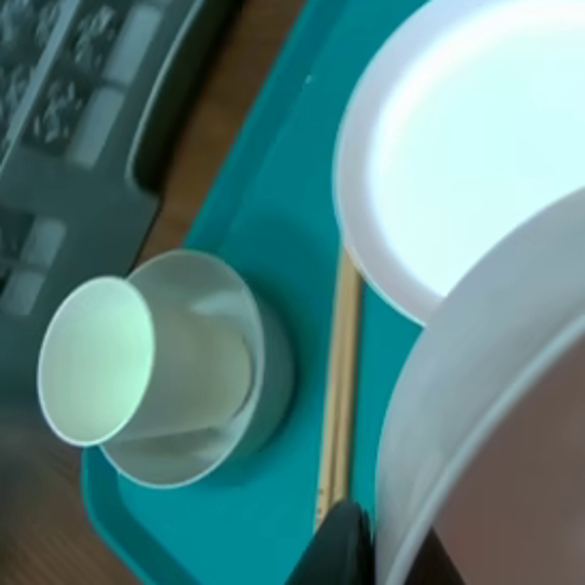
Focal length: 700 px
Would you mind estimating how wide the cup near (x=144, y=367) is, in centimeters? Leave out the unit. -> 6.7
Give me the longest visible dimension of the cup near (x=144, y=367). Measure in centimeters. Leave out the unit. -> 10.0
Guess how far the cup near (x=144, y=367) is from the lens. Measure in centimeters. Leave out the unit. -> 30.3
